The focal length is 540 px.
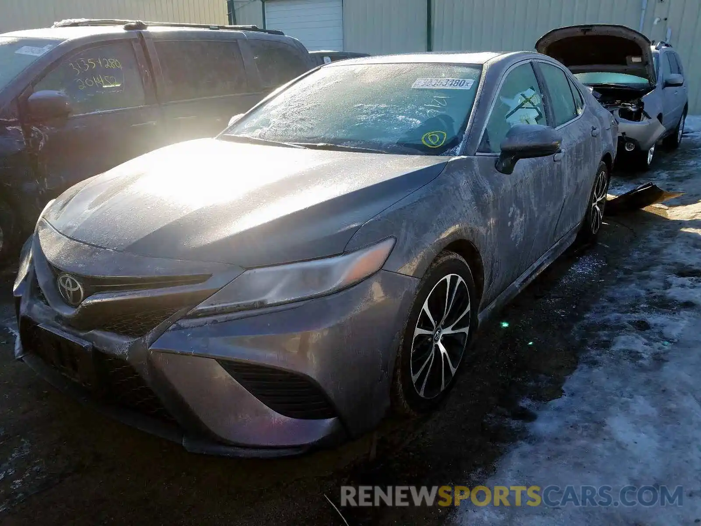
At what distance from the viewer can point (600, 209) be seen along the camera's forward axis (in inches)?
179

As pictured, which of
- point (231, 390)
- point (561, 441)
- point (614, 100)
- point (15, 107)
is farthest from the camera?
point (614, 100)

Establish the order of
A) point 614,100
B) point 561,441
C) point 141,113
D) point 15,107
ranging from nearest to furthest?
1. point 561,441
2. point 15,107
3. point 141,113
4. point 614,100

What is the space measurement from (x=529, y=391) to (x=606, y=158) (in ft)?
8.81

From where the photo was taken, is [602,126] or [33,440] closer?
[33,440]

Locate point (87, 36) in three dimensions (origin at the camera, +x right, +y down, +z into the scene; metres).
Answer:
(-2.06, -1.77, 4.23)

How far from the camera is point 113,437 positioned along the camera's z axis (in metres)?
2.29

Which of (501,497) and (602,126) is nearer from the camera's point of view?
(501,497)

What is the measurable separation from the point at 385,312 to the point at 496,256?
0.97m

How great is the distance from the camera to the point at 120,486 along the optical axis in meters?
2.03

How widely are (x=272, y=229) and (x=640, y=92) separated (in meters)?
7.10

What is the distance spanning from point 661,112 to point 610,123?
346 cm

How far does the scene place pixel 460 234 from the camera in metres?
2.29

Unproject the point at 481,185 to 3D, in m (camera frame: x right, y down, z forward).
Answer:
(0.61, -0.36, 2.50)

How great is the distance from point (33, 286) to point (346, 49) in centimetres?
1362

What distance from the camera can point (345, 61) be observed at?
3.56m

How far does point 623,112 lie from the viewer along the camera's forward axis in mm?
6914

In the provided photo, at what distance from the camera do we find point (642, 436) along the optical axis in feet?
7.25

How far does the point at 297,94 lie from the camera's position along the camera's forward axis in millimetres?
3359

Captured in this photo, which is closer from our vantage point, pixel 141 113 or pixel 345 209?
pixel 345 209

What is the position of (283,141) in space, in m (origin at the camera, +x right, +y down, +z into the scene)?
(-0.37, -0.66, 2.94)

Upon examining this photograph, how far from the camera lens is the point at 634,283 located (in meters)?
3.74

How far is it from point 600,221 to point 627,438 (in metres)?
2.81
